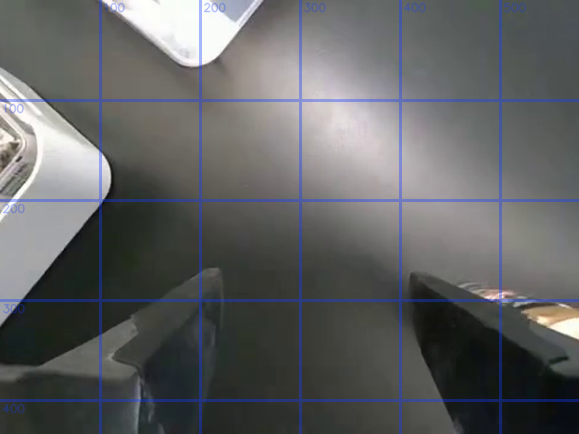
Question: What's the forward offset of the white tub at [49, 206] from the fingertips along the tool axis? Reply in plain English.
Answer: The gripper's remaining advance to be level with the white tub at [49, 206] is 0.104 metres.

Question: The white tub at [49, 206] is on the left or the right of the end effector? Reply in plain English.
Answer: To center on the white tub at [49, 206], the arm must translate left.

